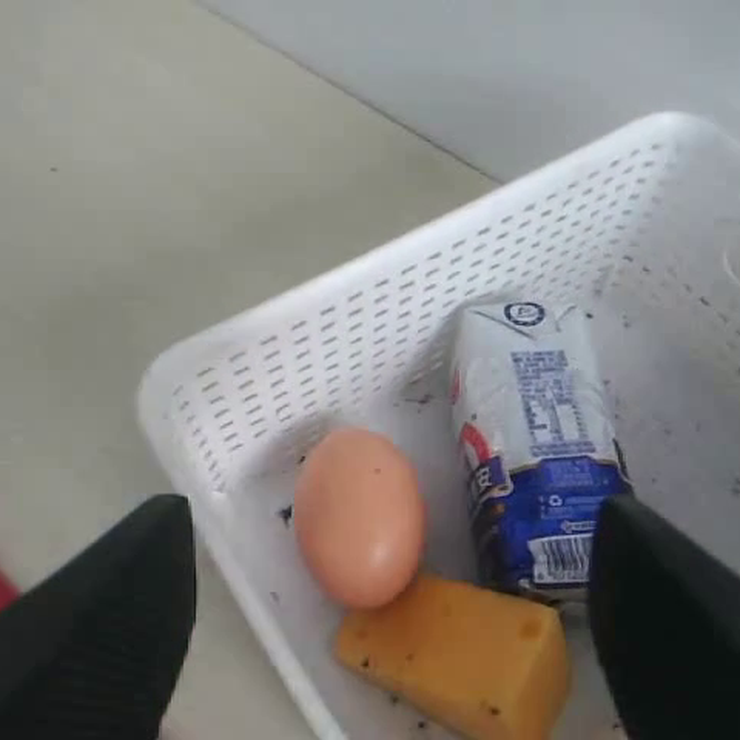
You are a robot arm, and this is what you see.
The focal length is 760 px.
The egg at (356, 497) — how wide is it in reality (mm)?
39 millimeters
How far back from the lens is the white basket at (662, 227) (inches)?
11.4 inches
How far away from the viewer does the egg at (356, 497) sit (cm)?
22.2 centimeters
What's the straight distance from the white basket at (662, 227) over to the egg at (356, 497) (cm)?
15.9 centimeters
